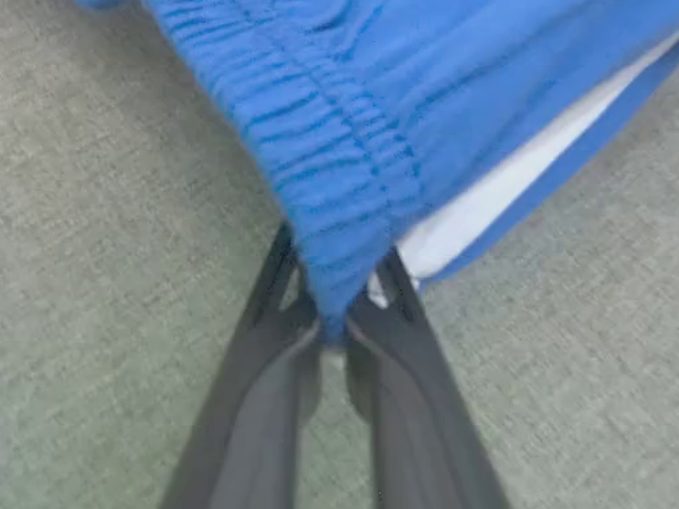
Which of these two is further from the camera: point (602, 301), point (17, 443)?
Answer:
point (602, 301)
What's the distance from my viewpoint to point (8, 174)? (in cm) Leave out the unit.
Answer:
13.7
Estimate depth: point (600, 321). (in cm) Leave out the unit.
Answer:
14.5
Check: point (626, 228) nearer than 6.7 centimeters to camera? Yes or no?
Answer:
No.
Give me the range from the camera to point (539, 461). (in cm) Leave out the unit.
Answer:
13.6
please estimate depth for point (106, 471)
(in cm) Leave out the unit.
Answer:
12.4
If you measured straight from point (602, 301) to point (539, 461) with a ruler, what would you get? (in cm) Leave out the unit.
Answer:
3.7
